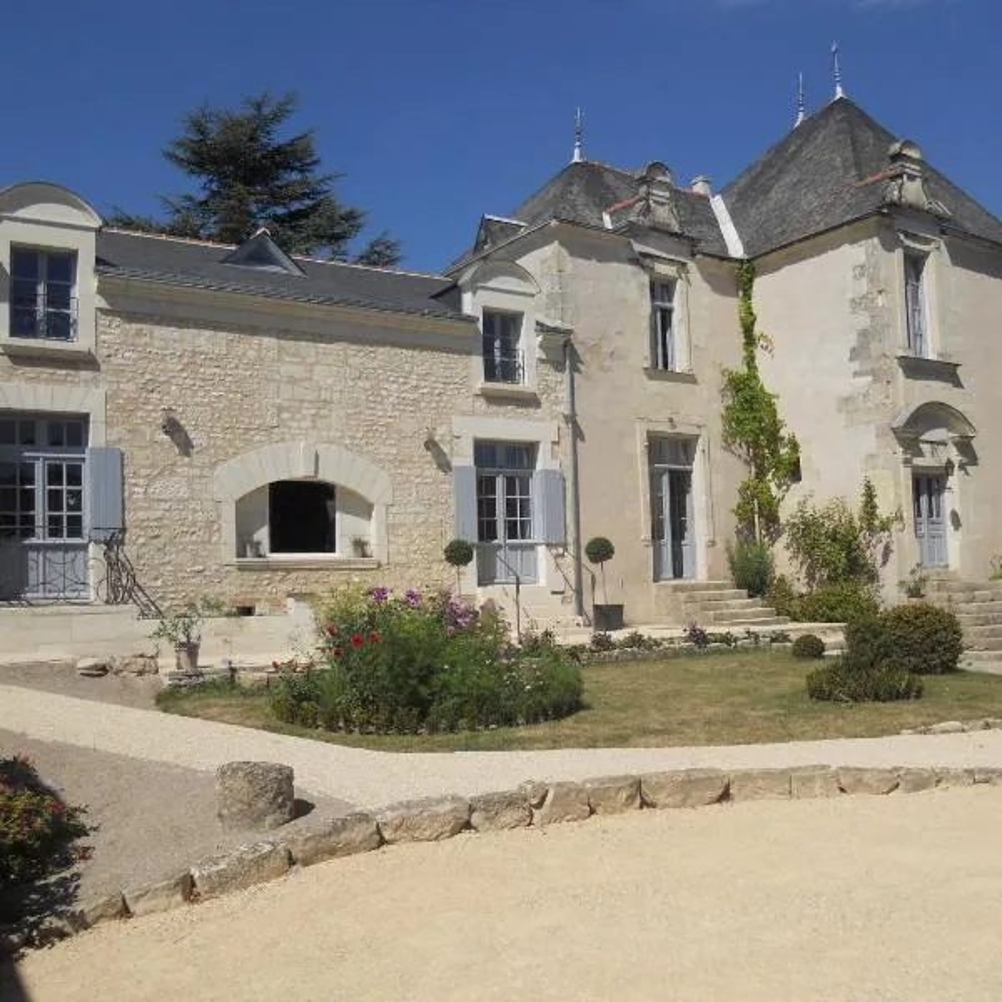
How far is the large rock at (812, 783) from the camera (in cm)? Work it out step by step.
Edges: (790, 783), (837, 781)
Physical span ≈ 26.7 cm
Span in pixels = √((837 − 790)² + (783 − 781)²) = 47 px
Focal length ≈ 1050 px
Depth = focal length × physical span ÷ span in pixels = 1050 × 26.7 ÷ 47 = 596.5 cm
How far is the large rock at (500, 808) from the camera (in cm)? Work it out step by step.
Edges: (470, 813), (531, 807)
Physical span ≈ 30.8 cm
Span in pixels = √((531 − 470)² + (813 − 807)²) = 61 px
Depth = focal length × physical span ÷ span in pixels = 1050 × 30.8 ÷ 61 = 530.2 cm
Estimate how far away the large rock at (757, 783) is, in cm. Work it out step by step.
Edges: (729, 787), (791, 781)
Physical span ≈ 34.7 cm
Span in pixels = √((791 − 729)² + (787 − 781)²) = 62 px
Depth = focal length × physical span ÷ span in pixels = 1050 × 34.7 ÷ 62 = 587.7 cm
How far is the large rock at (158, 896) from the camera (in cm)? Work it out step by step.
Edges: (126, 906), (192, 885)
Physical span ≈ 29.0 cm
Span in pixels = √((192 − 126)² + (906 − 885)²) = 69 px
Depth = focal length × physical span ÷ span in pixels = 1050 × 29.0 ÷ 69 = 441.3 cm
